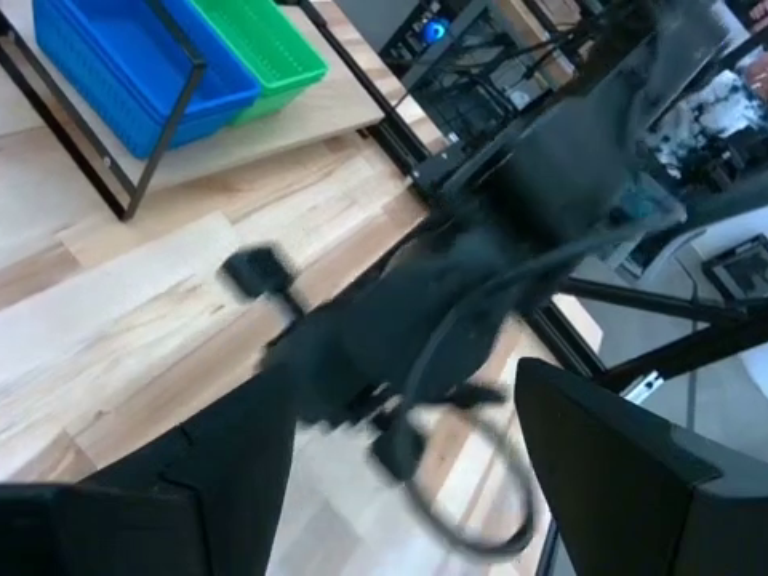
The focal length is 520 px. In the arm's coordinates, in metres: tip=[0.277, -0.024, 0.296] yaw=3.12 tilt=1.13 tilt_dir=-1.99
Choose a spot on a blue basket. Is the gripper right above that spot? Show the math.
Blue basket: at (109, 47)
Going straight down, the gripper lands at: (51, 567)
Error right in the picture ~ -0.090 m (measured parallel to the ground, though from here the point appears right of the landing spot)
Error up in the picture ~ 0.306 m
Picture right, in the arm's axes = (cos(yaw), sin(yaw)) = (cos(3.12), sin(3.12)) = (-1.000, 0.022)
Picture up, in the arm's axes = (-sin(yaw), cos(yaw)) = (-0.022, -1.000)
Move = error right * picture right + error up * picture up = -0.090 * (-1.000, 0.022) + 0.306 * (-0.022, -1.000) = (0.083, -0.308) m
Goal = tip + move = (0.277, -0.024) + (0.083, -0.308) = (0.360, -0.332) m
Distance to move = sqrt(0.083**2 + (-0.308)**2) = 0.319 m
Lined up (within 0.02 m)? 0.319 >= 0.02, so no
